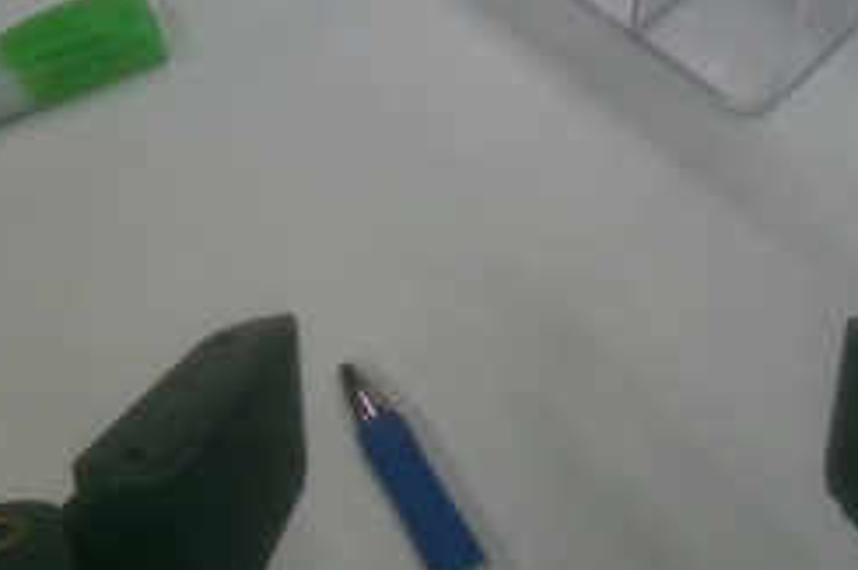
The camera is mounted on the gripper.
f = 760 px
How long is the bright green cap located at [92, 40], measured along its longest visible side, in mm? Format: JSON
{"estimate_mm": 40}

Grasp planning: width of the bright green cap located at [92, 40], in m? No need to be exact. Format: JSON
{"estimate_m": 0.02}

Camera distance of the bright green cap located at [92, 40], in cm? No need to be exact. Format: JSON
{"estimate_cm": 21}

